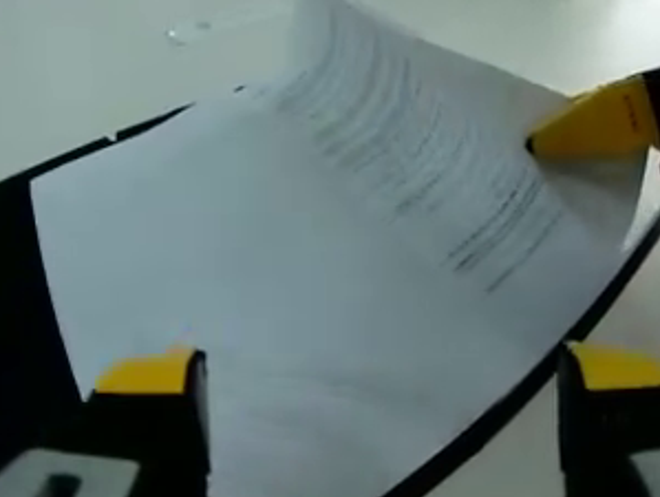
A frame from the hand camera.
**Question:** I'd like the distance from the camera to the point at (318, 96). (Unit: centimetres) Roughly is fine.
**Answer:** 35 cm.

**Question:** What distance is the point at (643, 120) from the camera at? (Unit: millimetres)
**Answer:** 137 mm.

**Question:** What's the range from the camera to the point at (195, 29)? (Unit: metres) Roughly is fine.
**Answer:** 0.47 m.

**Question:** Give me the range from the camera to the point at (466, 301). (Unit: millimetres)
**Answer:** 228 mm.

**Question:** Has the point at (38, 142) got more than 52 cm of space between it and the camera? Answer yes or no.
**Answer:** No.

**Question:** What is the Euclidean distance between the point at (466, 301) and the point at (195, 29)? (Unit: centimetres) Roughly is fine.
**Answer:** 42 cm.

